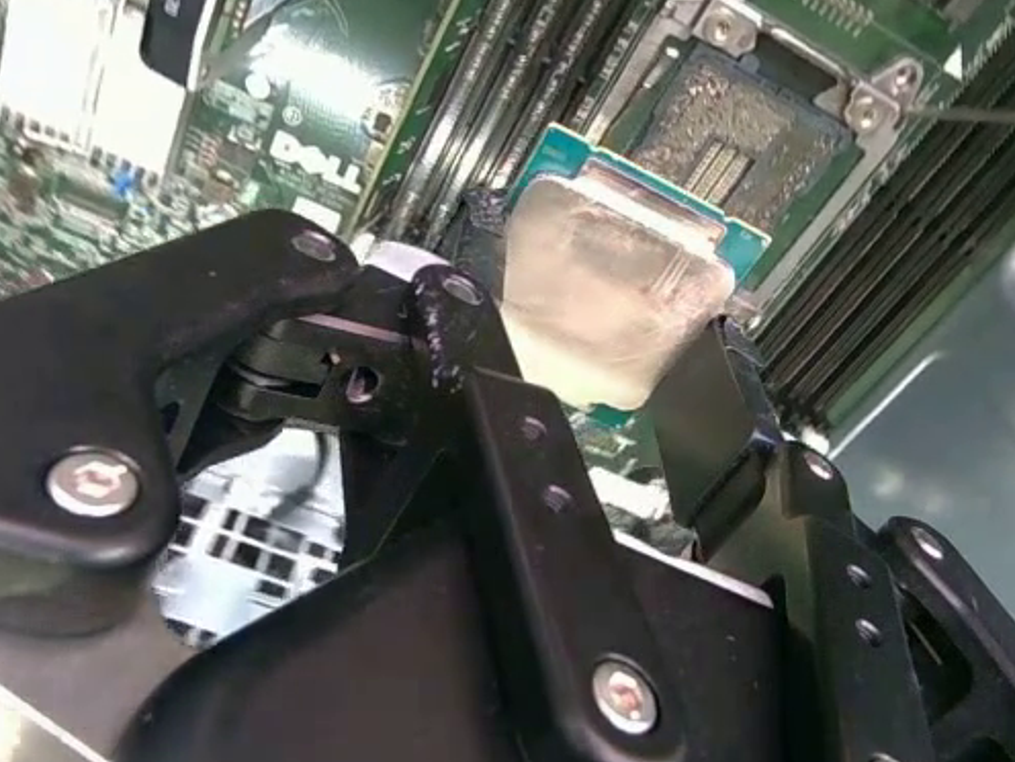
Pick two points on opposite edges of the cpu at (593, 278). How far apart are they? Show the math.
True size ≈ 4.0 cm
Opposite edges: (504, 231), (695, 333)
Size in pixels = √((695 − 504)² + (333 − 231)²) = 217 px
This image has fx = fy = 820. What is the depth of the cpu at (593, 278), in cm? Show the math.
Distance from the camera = focal length × true size / size in pixels = 820 × 4.0 / 217 = 15.1 cm
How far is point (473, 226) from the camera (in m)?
0.134
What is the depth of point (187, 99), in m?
0.212
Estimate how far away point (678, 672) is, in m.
0.076
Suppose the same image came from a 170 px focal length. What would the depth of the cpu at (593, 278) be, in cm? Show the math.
Distance from the camera = focal length × true size / size in pixels = 170 × 4.0 / 217 = 3.1 cm
